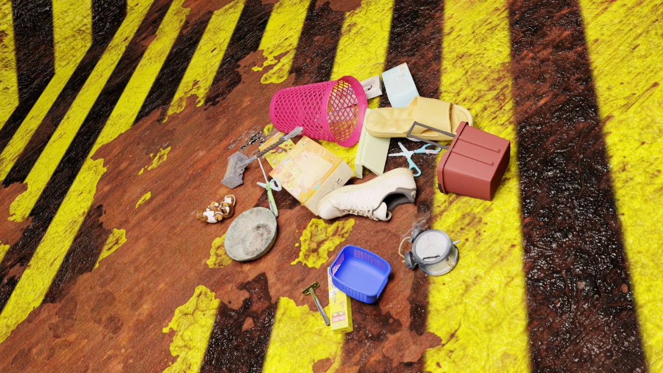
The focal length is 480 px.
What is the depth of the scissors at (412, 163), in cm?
116.9
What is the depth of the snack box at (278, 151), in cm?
136.6
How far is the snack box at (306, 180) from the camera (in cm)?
121.6
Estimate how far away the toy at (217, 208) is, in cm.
133.1
